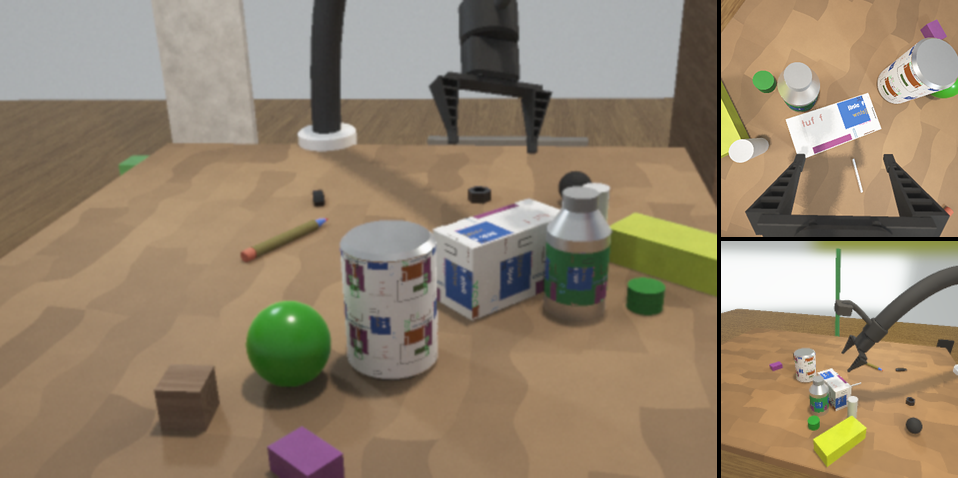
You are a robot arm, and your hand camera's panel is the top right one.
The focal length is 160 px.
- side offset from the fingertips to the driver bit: Right 0.026 m
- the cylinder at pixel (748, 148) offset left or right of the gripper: Left 0.109 m
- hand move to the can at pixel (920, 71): Right 0.097 m; up 0.057 m; forward 0.094 m
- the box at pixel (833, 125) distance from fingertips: 0.068 m
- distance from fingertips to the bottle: 0.089 m
